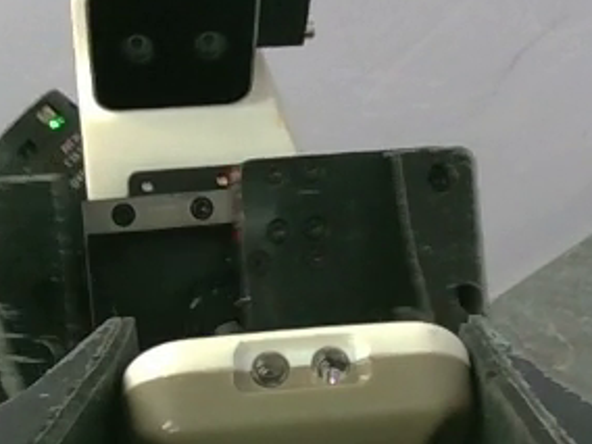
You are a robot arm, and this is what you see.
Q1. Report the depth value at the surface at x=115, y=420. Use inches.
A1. roughly 4.7 in

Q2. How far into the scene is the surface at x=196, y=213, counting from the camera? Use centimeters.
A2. roughly 22.7 cm

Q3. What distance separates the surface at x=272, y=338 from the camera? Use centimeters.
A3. roughly 11.9 cm

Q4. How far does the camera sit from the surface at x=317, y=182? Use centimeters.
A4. roughly 22.8 cm

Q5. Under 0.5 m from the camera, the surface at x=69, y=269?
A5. yes

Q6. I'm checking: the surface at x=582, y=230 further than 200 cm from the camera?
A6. no

